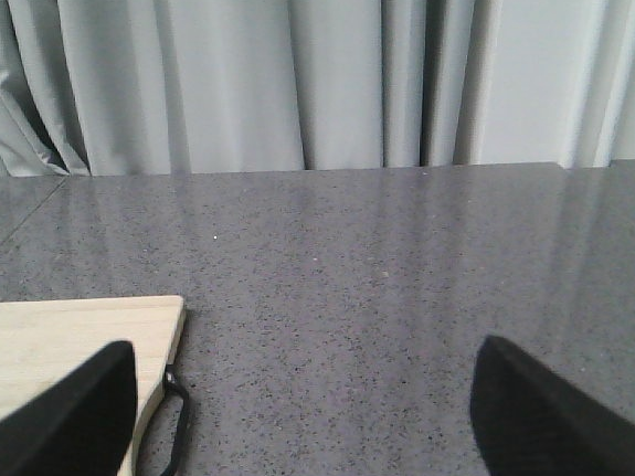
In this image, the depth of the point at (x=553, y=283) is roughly 490 mm.
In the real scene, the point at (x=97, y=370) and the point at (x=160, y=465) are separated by 257 mm, point to point.
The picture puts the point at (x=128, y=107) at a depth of 716 mm.
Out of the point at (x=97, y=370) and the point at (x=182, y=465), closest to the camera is the point at (x=97, y=370).
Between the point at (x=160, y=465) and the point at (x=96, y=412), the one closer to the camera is the point at (x=96, y=412).
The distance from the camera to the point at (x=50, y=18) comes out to 645 mm.
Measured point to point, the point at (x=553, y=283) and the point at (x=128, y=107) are 557 mm apart.
